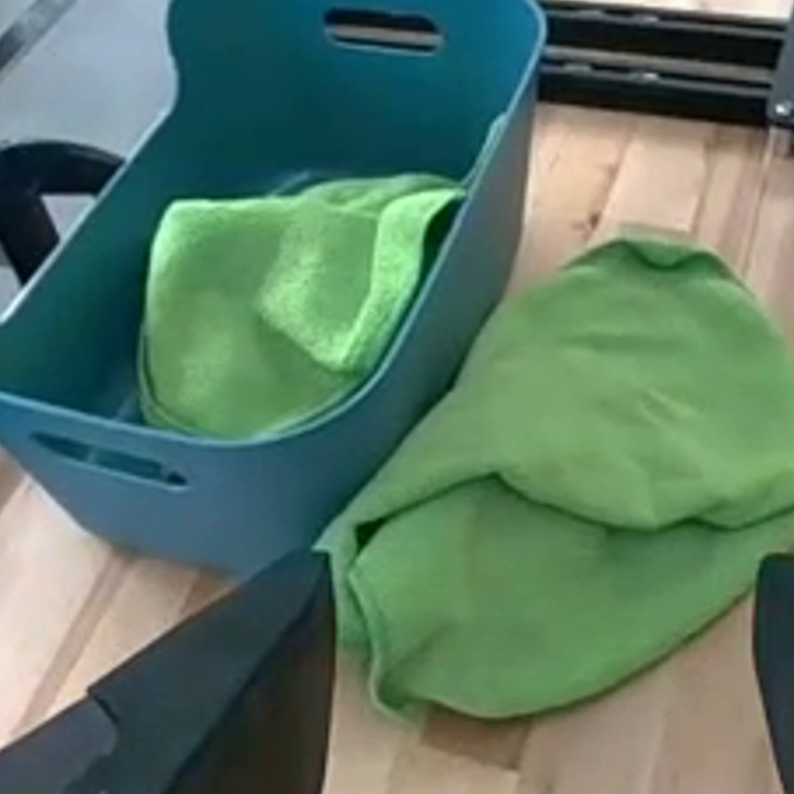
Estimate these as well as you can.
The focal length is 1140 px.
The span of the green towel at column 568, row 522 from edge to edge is 0.133 m.
